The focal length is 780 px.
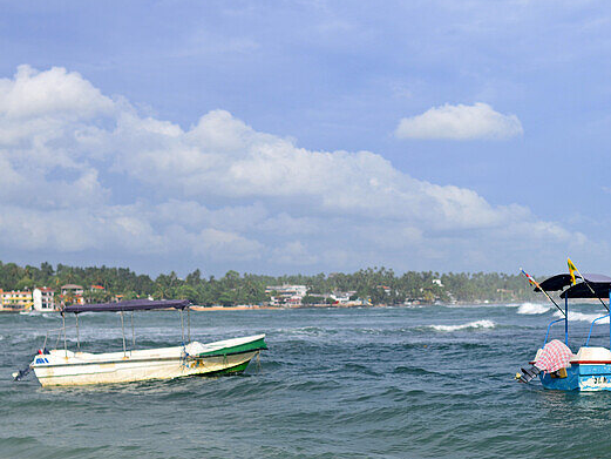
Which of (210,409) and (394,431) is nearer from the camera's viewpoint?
(394,431)

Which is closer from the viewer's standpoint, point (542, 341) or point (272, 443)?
point (272, 443)

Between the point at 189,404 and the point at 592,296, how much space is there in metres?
11.0

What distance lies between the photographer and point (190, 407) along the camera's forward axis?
66.2ft

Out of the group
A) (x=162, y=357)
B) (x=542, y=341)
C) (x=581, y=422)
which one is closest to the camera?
(x=581, y=422)

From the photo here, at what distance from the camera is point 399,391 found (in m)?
19.6

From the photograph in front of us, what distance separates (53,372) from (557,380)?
1587cm

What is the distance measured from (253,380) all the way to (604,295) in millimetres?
11294

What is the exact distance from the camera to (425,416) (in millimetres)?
15829

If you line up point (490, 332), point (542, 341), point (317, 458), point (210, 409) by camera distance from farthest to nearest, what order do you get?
point (490, 332)
point (542, 341)
point (210, 409)
point (317, 458)

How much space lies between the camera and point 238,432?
50.5ft

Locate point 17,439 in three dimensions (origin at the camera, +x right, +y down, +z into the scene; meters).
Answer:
(-5.32, 3.97, 15.31)

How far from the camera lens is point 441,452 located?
493 inches

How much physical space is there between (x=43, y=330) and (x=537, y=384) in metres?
58.3

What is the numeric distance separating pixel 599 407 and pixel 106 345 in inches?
1448

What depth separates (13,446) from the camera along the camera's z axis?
14.8m

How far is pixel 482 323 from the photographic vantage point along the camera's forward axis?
58.0 m

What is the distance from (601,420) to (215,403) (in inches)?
410

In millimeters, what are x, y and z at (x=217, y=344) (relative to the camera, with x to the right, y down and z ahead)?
(-2872, 3902, 26614)

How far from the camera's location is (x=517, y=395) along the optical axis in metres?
18.5

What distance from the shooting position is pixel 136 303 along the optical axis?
25.7 meters

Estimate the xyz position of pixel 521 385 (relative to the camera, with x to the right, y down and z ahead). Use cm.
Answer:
(581, 423, 2020)

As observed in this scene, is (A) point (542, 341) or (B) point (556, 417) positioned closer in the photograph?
(B) point (556, 417)
